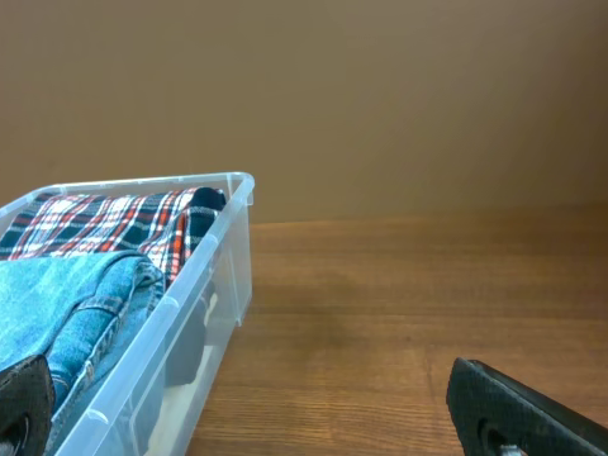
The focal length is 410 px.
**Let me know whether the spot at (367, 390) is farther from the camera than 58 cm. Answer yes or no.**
No.

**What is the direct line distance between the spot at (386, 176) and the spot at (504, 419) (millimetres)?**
That's roughly 541 mm.

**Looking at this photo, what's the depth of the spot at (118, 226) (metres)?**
Its depth is about 0.366 m.

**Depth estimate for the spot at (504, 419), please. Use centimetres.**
Its depth is about 8.1 cm.

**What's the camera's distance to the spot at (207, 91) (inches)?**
The camera is 21.8 in from the spot at (207, 91).

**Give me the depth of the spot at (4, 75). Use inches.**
Depth: 21.7 in.

